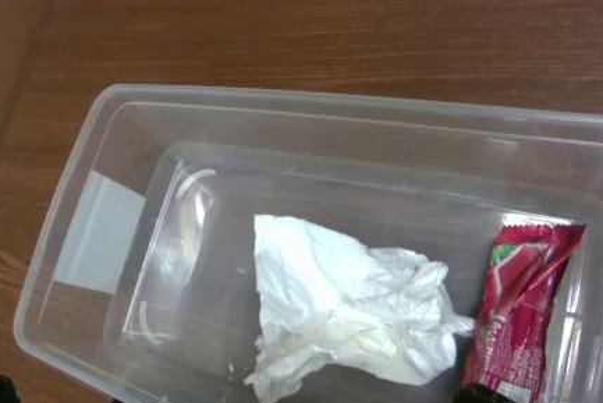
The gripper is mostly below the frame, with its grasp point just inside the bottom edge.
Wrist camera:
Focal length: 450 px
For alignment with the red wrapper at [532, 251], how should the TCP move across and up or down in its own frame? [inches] The gripper should go 6.6 inches right and 1.8 inches down.
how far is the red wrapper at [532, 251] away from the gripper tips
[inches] About 9.1 inches straight-line.
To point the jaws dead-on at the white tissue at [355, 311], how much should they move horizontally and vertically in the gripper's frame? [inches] Go 2.8 inches right and 3.3 inches down.
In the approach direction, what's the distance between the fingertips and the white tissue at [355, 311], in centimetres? Estimated 15.4 centimetres.
